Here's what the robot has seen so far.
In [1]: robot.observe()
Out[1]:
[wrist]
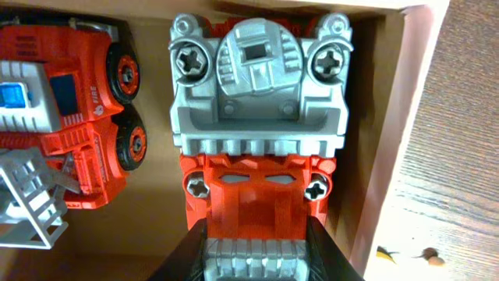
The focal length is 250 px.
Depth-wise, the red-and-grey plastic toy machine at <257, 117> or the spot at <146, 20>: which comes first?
The red-and-grey plastic toy machine at <257, 117>.
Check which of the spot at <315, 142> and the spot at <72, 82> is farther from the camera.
The spot at <72, 82>.
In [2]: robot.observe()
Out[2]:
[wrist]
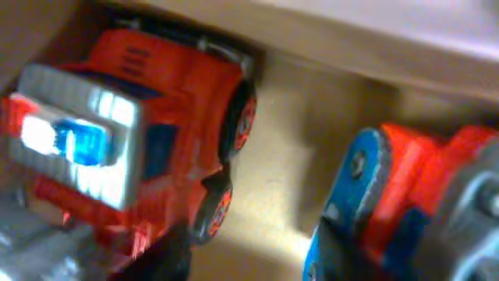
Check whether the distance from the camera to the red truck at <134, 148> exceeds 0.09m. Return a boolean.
False
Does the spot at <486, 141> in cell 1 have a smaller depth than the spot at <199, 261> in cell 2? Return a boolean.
False
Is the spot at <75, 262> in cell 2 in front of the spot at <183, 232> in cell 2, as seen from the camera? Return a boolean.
True
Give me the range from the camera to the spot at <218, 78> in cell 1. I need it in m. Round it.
0.08m.
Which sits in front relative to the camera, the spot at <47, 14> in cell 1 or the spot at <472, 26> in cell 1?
The spot at <47, 14> in cell 1.
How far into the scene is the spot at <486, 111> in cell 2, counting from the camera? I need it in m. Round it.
0.10m.
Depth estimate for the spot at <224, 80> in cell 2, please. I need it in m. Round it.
0.09m.
